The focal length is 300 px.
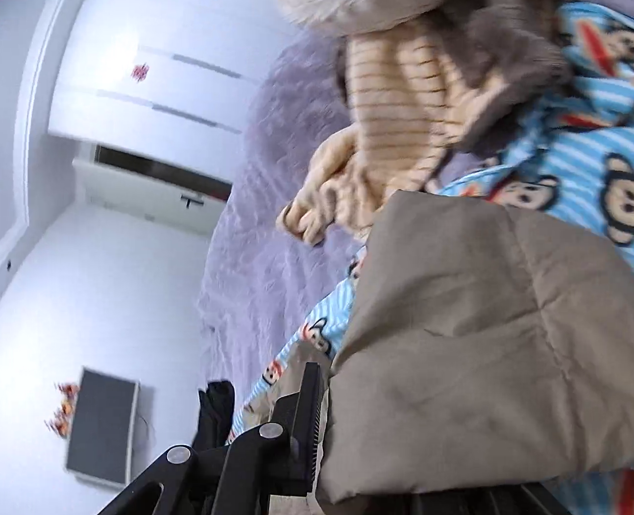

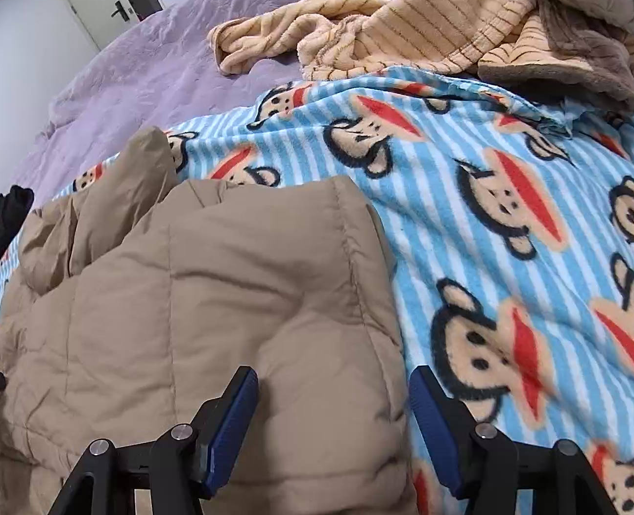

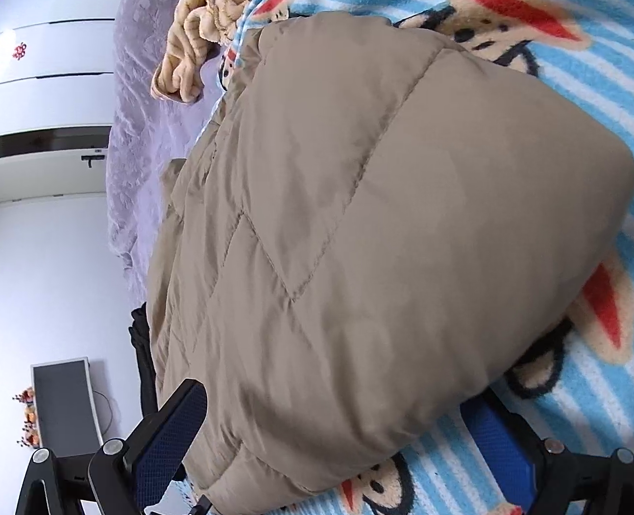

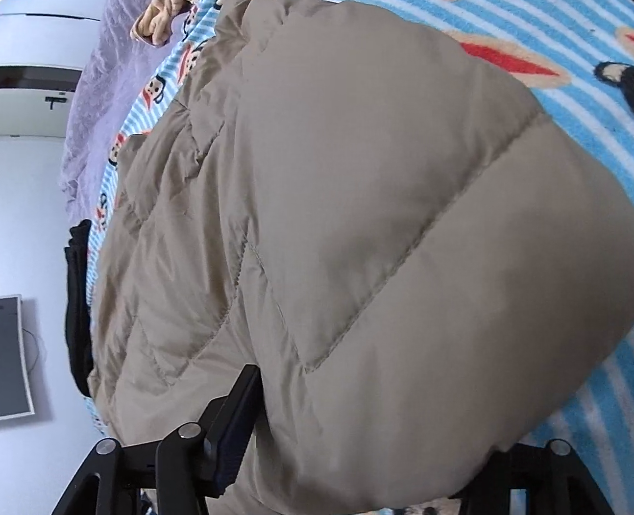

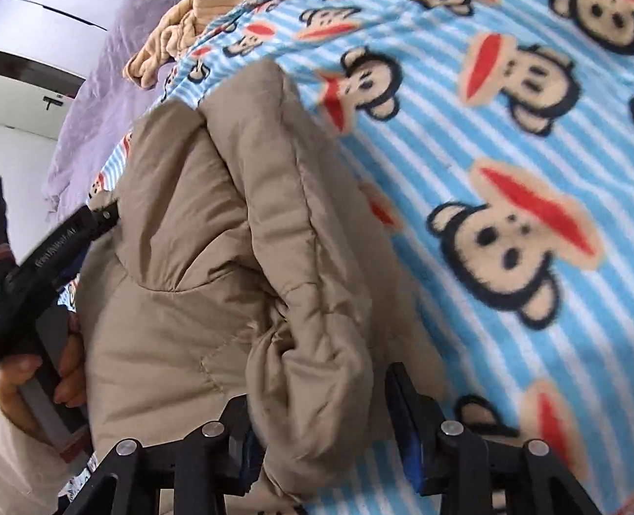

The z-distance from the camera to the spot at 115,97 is 0.662 metres.
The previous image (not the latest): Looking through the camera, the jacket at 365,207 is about 0.078 metres away.
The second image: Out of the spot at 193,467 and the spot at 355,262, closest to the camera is the spot at 193,467.
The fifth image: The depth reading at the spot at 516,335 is 0.107 metres.
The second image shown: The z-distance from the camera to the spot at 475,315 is 0.136 metres.
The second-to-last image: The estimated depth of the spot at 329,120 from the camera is 0.091 metres.
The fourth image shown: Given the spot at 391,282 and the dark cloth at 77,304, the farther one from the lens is the dark cloth at 77,304.
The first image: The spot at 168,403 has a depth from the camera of 1.715 metres.
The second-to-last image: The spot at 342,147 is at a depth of 0.085 metres.
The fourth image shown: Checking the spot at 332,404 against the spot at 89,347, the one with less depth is the spot at 332,404.
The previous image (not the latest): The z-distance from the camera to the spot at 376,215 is 0.076 metres.
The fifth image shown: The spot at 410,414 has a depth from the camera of 0.077 metres.
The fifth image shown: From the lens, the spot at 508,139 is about 0.117 metres away.
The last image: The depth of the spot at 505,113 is 0.118 metres.
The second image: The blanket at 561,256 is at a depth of 0.131 metres.
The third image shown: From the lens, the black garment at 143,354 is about 0.622 metres away.
